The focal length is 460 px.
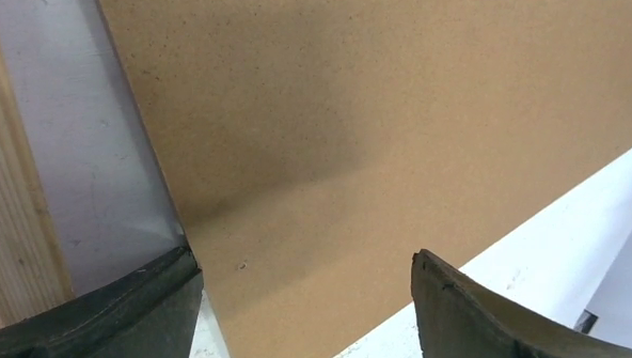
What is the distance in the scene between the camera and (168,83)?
0.12 meters

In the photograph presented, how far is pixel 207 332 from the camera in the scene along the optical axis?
0.17m

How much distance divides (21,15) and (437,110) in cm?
14.1

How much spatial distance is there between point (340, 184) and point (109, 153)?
83 millimetres

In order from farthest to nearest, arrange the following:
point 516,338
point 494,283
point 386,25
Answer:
point 494,283 > point 386,25 > point 516,338

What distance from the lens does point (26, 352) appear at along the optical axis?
0.06 m

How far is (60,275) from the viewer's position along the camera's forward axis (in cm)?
12.1

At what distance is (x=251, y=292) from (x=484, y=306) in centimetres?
10.1

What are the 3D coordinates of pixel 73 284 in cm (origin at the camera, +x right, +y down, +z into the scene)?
(-6.8, 3.0, 12.7)

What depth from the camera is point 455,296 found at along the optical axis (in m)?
0.10

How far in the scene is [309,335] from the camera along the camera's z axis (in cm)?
21.2

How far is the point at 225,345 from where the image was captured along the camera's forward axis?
182 millimetres

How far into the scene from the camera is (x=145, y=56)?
4.27 inches

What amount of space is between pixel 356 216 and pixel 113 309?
0.369 feet

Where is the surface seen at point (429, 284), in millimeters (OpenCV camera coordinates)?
(30, 28, 121)

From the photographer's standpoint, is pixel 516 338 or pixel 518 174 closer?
pixel 516 338

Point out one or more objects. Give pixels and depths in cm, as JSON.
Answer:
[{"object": "brown backing board", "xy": [403, 80], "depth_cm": 16.4}]

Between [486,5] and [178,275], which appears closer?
[178,275]
